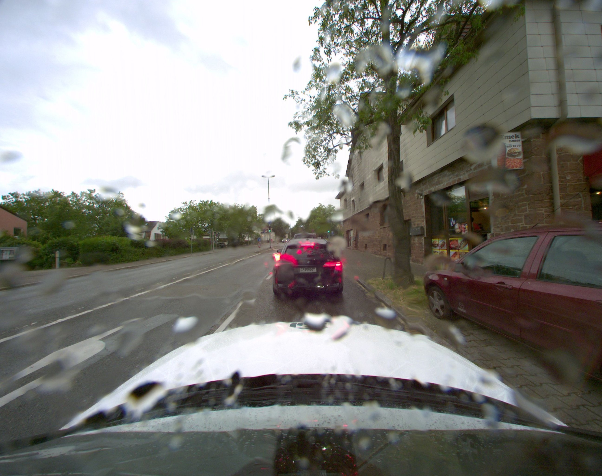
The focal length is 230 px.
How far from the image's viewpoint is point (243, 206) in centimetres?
5723

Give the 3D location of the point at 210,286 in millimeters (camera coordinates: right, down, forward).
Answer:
(-3005, 1572, 7161)

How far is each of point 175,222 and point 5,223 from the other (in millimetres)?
22637

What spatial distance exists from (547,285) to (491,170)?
4550 millimetres

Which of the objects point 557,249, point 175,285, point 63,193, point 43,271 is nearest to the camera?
point 557,249

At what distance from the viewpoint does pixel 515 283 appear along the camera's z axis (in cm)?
243

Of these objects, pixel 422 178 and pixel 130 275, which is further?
pixel 130 275

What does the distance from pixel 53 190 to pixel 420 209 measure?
261 feet

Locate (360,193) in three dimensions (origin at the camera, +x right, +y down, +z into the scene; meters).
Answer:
(4.65, -3.61, 19.05)

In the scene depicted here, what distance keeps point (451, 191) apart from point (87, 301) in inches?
468

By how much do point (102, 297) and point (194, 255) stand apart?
20.4m

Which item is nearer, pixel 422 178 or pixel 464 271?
pixel 464 271

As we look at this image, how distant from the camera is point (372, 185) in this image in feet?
51.4

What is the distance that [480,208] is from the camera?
827 centimetres

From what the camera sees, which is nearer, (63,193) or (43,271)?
(43,271)

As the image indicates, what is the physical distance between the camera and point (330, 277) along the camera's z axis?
541 centimetres

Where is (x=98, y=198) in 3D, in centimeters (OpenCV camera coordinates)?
(-4542, -834, 4948)

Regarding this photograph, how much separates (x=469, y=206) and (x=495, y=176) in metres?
3.34

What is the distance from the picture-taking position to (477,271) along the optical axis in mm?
3024

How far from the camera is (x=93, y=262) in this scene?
16086 mm

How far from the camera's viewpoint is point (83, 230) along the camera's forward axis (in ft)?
122

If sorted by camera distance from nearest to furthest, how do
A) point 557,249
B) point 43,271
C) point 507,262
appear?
point 557,249
point 507,262
point 43,271

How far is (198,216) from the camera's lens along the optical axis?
51.5 meters
